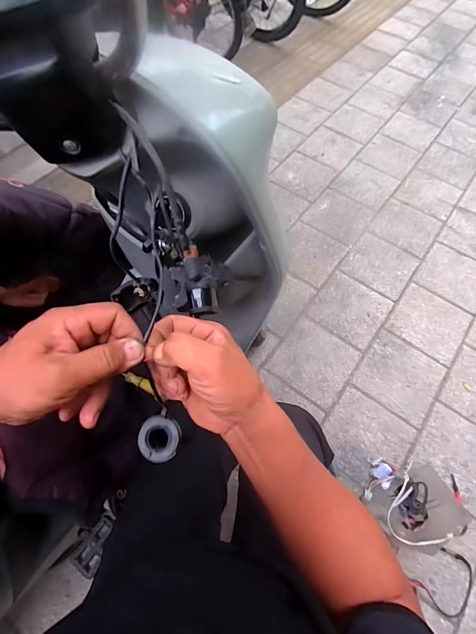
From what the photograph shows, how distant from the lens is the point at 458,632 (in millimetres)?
808

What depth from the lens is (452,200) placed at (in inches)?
58.89

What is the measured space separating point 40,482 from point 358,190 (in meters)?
1.53

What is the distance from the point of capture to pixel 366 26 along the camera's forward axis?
84.64 inches

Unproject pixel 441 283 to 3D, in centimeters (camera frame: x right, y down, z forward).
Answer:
(77.3, -12.7, 130.3)

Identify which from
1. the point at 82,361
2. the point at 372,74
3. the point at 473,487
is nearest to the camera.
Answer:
the point at 82,361

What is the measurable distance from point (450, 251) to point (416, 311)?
1.162ft

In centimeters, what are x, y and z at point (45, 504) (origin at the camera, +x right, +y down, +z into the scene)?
(-23.6, 22.9, 42.0)

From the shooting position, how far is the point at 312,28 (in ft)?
6.84

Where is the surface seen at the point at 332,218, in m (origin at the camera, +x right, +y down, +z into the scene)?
(0.392, -0.410, 1.423)

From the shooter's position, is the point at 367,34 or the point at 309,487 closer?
the point at 309,487

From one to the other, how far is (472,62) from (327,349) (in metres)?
2.14

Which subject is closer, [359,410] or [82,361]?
[82,361]

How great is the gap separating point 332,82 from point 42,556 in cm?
229.6

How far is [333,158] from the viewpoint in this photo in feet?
5.24

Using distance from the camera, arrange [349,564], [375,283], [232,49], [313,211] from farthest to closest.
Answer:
[232,49]
[313,211]
[375,283]
[349,564]

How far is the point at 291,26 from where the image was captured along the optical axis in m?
1.90

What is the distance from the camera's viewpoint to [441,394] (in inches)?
42.84

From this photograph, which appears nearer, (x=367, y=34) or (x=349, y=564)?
(x=349, y=564)

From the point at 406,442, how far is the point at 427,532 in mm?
230

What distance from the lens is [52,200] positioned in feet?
1.80

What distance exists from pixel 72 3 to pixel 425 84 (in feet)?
7.56

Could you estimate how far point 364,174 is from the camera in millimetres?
1557
